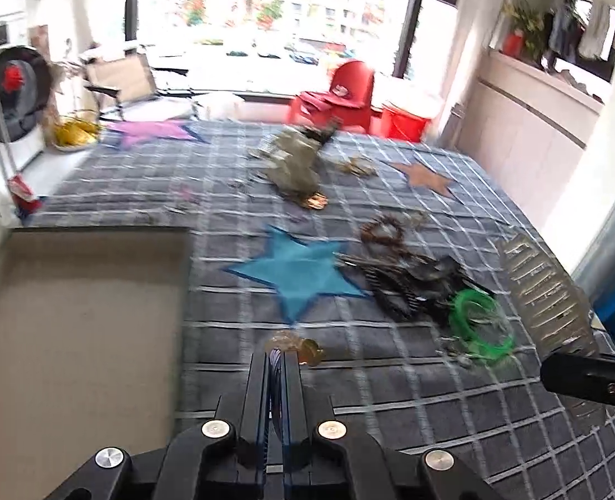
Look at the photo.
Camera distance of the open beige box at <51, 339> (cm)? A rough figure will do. 21 cm.
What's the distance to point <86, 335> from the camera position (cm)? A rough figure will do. 23 cm.
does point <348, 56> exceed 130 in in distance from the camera No.
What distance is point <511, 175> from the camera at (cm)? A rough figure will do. 166 cm.
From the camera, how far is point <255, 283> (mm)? 311 mm.
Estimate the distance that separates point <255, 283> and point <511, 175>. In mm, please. 1869 mm.
